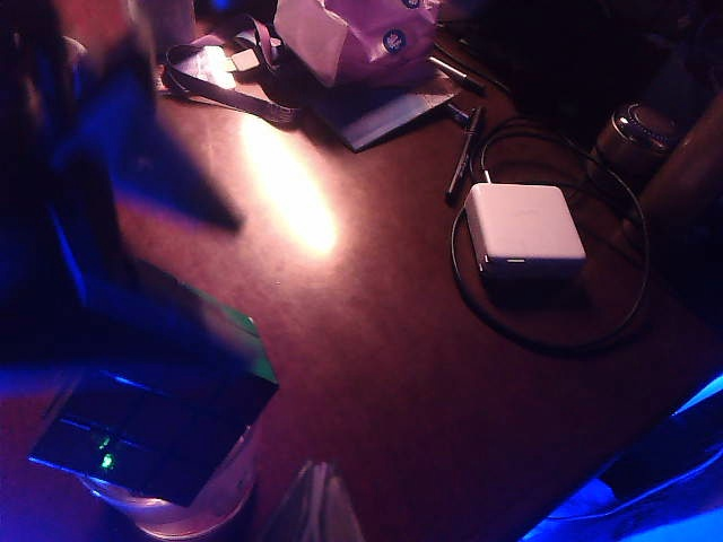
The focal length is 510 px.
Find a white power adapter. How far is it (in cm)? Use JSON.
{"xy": [523, 230], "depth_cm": 39.9}
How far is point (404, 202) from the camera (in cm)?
44.0
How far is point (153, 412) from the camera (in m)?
0.173
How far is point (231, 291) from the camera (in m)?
0.361
